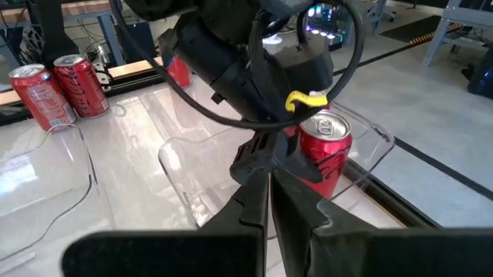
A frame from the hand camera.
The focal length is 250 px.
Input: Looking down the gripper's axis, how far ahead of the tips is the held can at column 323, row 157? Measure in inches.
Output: Looks like 6.2 in.
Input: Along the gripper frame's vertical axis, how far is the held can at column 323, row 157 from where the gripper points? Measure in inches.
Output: The gripper should go 2.5 in down.
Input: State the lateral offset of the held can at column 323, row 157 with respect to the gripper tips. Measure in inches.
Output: Close to 3.0 in to the right.
